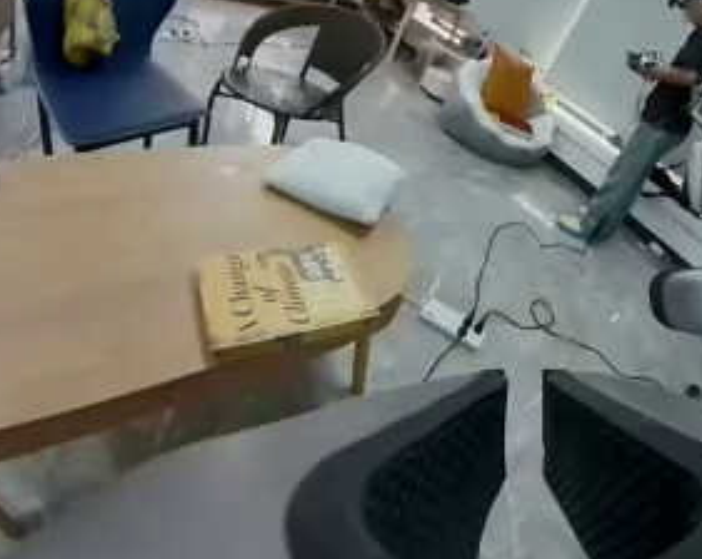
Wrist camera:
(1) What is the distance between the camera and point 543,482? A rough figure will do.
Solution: about 91 cm
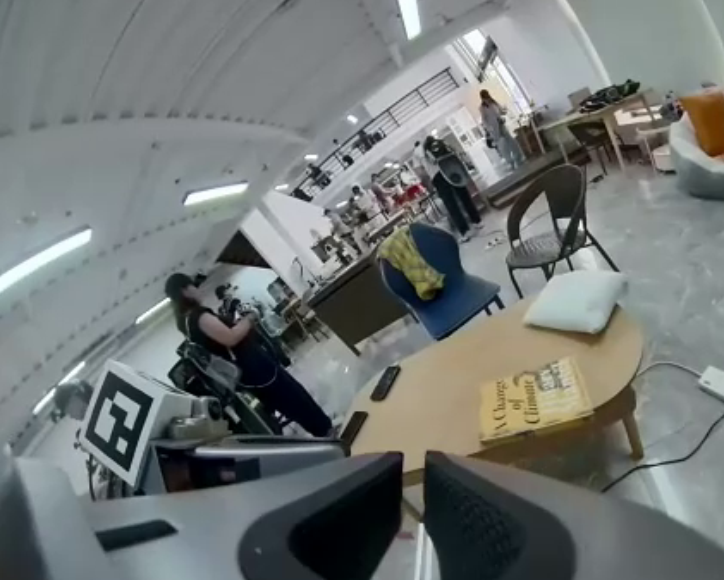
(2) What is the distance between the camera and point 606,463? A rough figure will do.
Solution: about 46 cm
